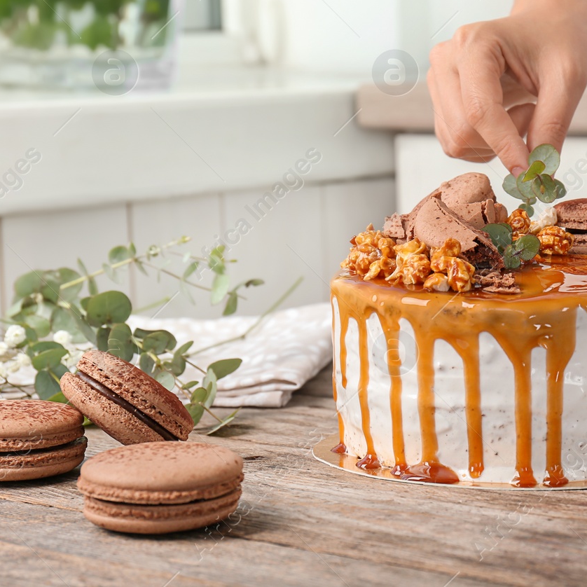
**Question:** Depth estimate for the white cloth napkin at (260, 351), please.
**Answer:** Approx. 102.6 centimetres.

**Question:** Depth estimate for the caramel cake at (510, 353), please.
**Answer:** Approx. 78.8 centimetres.

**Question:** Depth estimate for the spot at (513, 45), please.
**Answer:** Approx. 93.7 centimetres.

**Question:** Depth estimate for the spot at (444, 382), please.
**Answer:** Approx. 79.7 centimetres.

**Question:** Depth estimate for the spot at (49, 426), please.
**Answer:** Approx. 79.6 centimetres.

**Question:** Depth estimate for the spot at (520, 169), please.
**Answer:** Approx. 90.2 centimetres.

